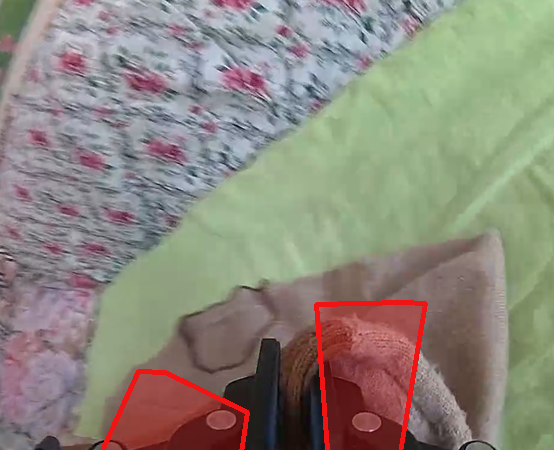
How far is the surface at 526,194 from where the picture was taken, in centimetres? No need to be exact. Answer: 18 cm.
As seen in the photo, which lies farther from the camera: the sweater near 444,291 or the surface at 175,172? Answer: The surface at 175,172 sits farther back.
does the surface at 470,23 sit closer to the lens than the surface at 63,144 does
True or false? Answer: True.
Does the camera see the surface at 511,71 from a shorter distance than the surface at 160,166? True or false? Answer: True.
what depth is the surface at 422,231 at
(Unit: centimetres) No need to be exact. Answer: 24 cm.
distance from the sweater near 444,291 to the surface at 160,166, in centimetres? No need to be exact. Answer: ~41 cm
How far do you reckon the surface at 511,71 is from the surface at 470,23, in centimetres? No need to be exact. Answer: 8 cm or so.
